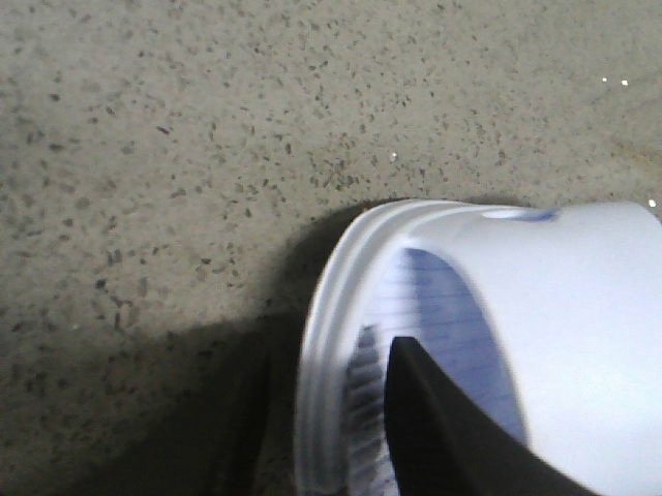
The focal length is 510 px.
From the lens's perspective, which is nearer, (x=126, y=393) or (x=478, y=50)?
(x=126, y=393)

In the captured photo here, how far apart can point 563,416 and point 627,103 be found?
0.254 metres

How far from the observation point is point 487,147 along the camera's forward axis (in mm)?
212

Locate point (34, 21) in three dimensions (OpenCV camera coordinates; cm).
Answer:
(-6.7, -4.6, 11.6)

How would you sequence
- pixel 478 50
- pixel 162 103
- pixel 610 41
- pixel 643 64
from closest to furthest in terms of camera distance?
pixel 162 103 < pixel 478 50 < pixel 610 41 < pixel 643 64

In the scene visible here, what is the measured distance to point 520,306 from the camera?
0.129 m

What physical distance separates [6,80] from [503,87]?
19.2 centimetres

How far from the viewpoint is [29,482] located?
3.82 inches

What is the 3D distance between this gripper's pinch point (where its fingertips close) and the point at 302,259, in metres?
0.038

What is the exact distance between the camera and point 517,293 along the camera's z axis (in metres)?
0.131

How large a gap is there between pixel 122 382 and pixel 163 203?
0.138 feet

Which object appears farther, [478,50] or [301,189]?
[478,50]

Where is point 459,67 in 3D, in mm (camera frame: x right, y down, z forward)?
(53, -66, 212)

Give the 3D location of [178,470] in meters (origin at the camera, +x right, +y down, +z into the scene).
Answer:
(-0.019, 0.030, 0.064)

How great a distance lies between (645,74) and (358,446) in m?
0.337

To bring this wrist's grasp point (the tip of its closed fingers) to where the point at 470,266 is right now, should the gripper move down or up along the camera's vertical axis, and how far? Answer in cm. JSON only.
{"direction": "up", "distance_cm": 2.3}

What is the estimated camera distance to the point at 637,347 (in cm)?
13.9

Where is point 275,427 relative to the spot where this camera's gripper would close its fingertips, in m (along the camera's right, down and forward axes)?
(-0.014, 0.017, 0.013)

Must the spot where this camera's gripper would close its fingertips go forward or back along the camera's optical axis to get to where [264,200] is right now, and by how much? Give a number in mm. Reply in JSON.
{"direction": "forward", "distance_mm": 25}

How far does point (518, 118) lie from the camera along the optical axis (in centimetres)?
23.2

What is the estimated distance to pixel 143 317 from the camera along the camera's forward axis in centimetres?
11.6

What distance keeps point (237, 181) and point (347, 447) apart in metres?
0.072

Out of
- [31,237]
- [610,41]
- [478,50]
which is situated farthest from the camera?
[610,41]

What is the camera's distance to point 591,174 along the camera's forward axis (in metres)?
0.263

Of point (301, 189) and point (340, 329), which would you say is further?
point (301, 189)

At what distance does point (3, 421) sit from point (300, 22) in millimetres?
133

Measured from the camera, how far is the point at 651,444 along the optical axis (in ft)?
0.443
